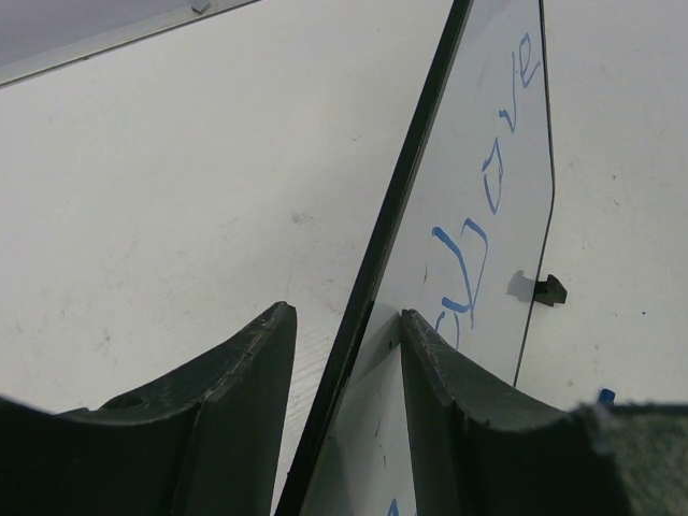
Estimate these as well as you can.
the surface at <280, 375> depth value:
12.1cm
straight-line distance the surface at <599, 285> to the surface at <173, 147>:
43.0cm
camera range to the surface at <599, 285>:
42.7cm
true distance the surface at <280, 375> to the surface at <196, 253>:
32.8cm
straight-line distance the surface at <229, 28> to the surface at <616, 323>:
49.9cm
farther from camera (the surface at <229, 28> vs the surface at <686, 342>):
The surface at <229, 28>
